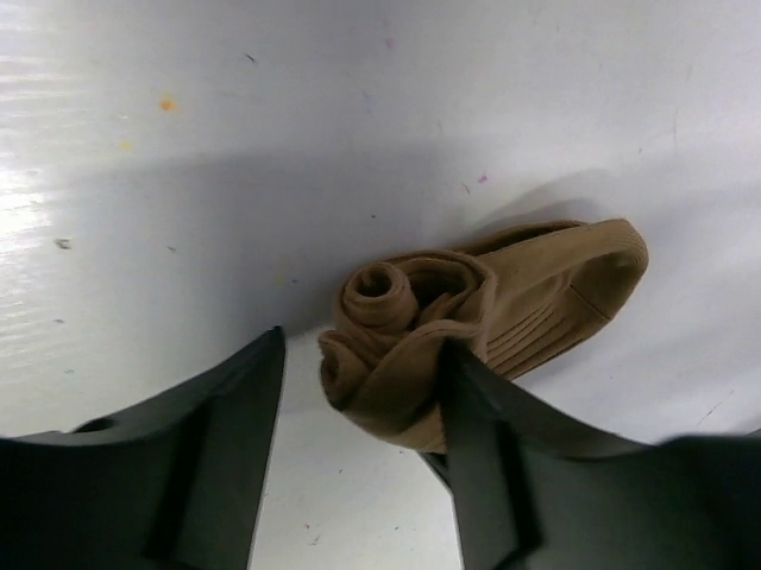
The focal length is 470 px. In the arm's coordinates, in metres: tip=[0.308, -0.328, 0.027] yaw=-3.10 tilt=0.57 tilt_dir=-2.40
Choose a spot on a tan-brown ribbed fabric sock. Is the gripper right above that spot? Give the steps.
Tan-brown ribbed fabric sock: pixel (527, 291)
Spot straight below the gripper: (360, 343)
Offset right in the image ≈ 0.065 m
Offset up in the image ≈ 0.004 m
Image right, in the arm's axes = (cos(yaw), sin(yaw)) = (cos(-3.10), sin(-3.10)) = (-0.999, -0.042)
Image up, in the arm's axes = (-sin(yaw), cos(yaw)) = (0.042, -0.999)
Move = offset right · image right + offset up · image up = 0.065 · (-0.999, -0.042) + 0.004 · (0.042, -0.999) = (-0.065, -0.007) m
Target = tip + move = (0.308, -0.328) + (-0.065, -0.007) = (0.243, -0.335) m
Distance to move = √((-0.065)² + (-0.007)²) = 0.065 m
Lined up (within 0.02 m)? 0.065 ≥ 0.02, so no
